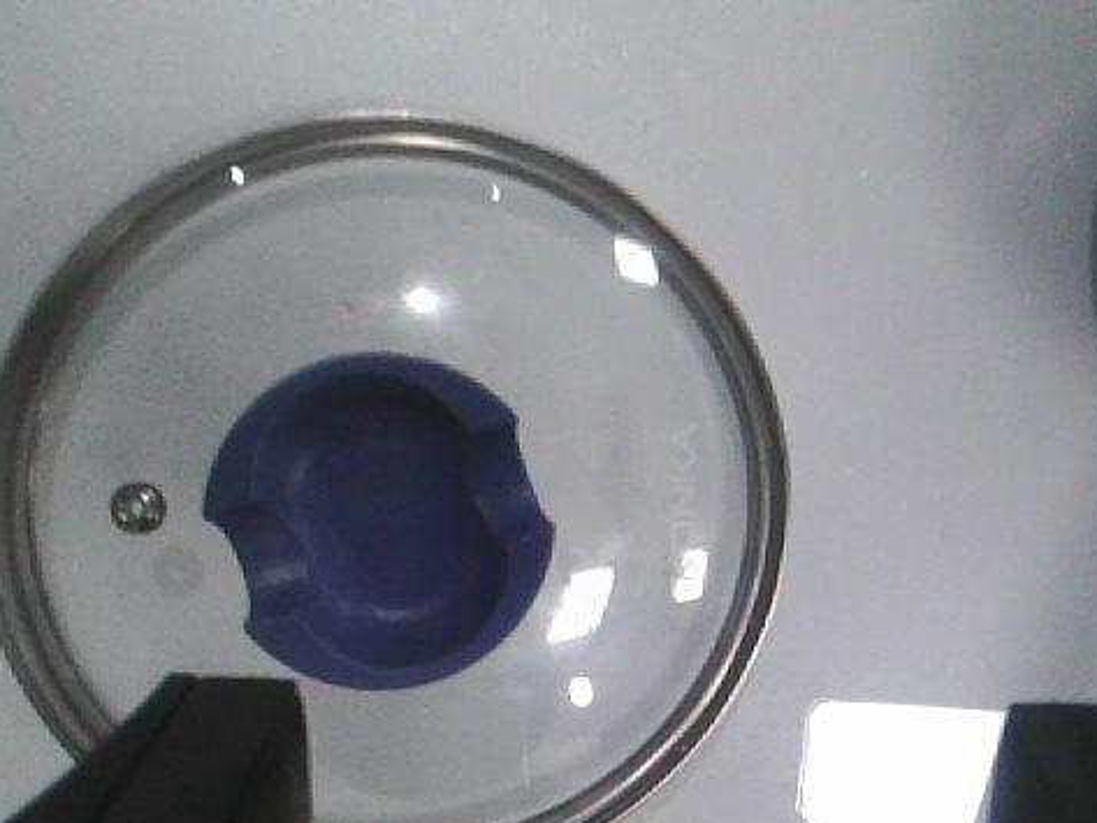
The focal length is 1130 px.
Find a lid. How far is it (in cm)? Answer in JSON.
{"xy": [379, 416], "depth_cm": 21.1}
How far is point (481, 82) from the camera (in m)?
0.26
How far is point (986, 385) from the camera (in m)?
0.28
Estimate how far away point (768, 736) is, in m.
0.28
